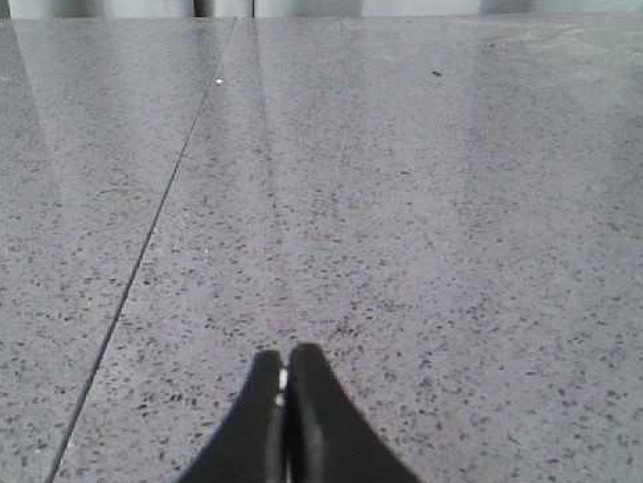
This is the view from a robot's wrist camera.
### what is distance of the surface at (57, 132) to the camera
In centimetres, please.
39 centimetres

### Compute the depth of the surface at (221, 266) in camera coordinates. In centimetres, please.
27 centimetres

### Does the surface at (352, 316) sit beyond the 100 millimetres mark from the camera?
yes

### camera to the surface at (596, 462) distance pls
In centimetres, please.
19 centimetres

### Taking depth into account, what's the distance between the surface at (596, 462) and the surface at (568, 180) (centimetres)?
18 centimetres

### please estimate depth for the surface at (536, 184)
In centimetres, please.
33 centimetres

